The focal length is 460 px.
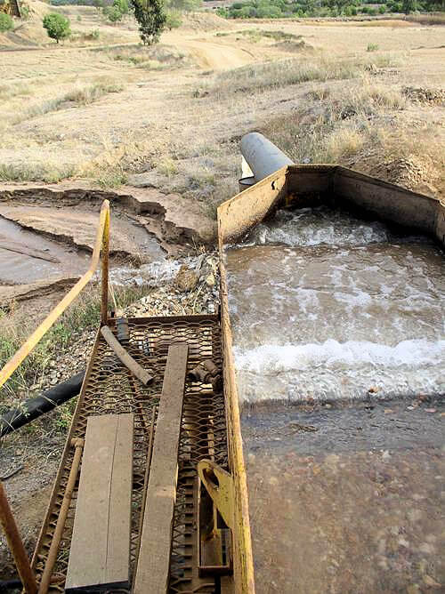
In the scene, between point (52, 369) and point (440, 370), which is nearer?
point (440, 370)

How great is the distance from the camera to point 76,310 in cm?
536

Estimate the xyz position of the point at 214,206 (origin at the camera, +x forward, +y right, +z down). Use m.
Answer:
(7.28, -0.12, -1.42)

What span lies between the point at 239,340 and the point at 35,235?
5432mm

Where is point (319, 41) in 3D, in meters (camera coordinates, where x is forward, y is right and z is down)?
(28.77, 6.05, -15.88)

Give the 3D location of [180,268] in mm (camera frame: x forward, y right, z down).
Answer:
(5918, -540, -358)

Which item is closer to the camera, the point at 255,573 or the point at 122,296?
the point at 255,573

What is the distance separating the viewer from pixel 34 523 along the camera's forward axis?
303 cm

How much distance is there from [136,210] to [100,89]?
1258cm

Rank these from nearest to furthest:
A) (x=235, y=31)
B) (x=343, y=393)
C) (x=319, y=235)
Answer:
(x=343, y=393) < (x=319, y=235) < (x=235, y=31)

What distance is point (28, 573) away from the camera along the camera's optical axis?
179 centimetres

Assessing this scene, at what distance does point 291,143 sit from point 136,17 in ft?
83.5

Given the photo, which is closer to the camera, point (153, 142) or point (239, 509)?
point (239, 509)

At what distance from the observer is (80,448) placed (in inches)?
98.8

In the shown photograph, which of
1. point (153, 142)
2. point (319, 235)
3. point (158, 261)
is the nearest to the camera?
point (319, 235)

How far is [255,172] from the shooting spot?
5926 mm

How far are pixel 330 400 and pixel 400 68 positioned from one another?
1281cm

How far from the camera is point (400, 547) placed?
2393 mm

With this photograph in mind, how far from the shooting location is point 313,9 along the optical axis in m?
46.6

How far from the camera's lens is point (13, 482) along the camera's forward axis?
337 centimetres

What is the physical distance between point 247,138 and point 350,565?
228 inches

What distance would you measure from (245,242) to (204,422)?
2.87m

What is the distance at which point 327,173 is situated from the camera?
557 centimetres
